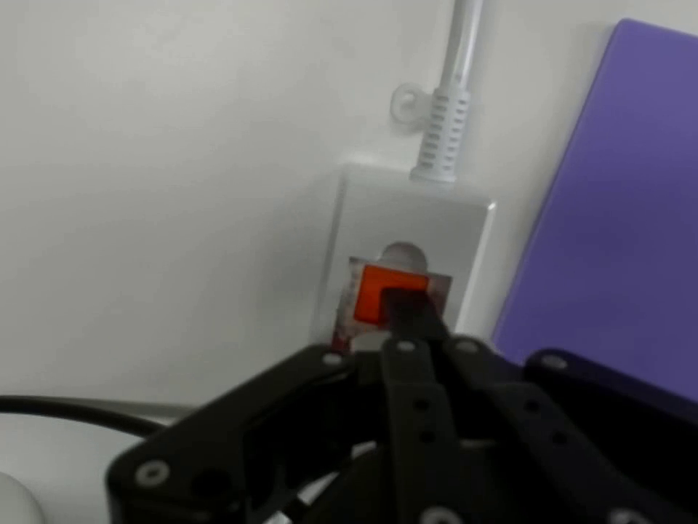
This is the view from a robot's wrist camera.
(1) Please report the distance between the lens and the red-orange switch near (373,295).
A: 370 mm B: 785 mm C: 174 mm D: 82 mm
Solution: C
(2) distance camera the purple mat near (649,226)
A: 1302 mm B: 373 mm C: 200 mm D: 697 mm
Solution: C
(3) Between the spot at (211,172) and the spot at (91,467), how much farther out is the latter?
A: 11 mm B: 69 mm C: 38 mm D: 20 mm
Solution: C
(4) Give me the direct distance from the purple mat near (649,226) to the spot at (211,172).
A: 161 mm B: 272 mm C: 459 mm D: 774 mm
Solution: A
(5) please estimate depth for the spot at (670,173)
A: 195 mm B: 392 mm
Solution: A
(6) Depth of the spot at (400,129) from the viewer?
A: 193 mm B: 113 mm C: 559 mm D: 329 mm
Solution: A
(7) Report the point-to-point distance between the spot at (94,93) and the red-orange switch near (373,295).
A: 61 mm B: 128 mm C: 30 mm
Solution: B
